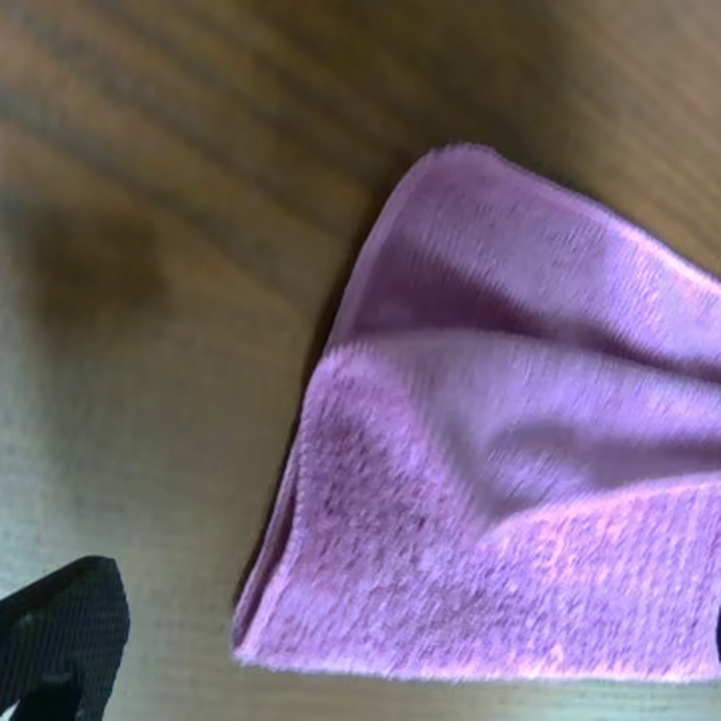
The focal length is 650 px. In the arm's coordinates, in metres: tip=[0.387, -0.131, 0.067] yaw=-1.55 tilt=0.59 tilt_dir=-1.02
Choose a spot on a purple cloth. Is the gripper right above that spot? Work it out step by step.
Purple cloth: pixel (591, 433)
Spot straight below the gripper: (256, 452)
Gap right in the picture ≈ 0.107 m
Gap up in the picture ≈ -0.008 m, after correcting for the viewing angle (in raw pixels, the point is above the landing spot)
Picture right, in the arm's axes = (cos(yaw), sin(yaw)) = (cos(-1.55), sin(-1.55)) = (0.021, -1.000)
Picture up, in the arm's axes = (-sin(yaw), cos(yaw)) = (1.000, 0.021)
Move = gap right · picture right + gap up · picture up = 0.107 · (0.021, -1.000) + (-0.008) · (1.000, 0.021) = (-0.006, -0.107) m
Target = tip + move = (0.387, -0.131) + (-0.006, -0.107) = (0.381, -0.238) m
Length of the move = √((-0.006)² + (-0.107)²) = 0.107 m
Lined up (within 0.02 m)? 0.107 ≥ 0.02, so no
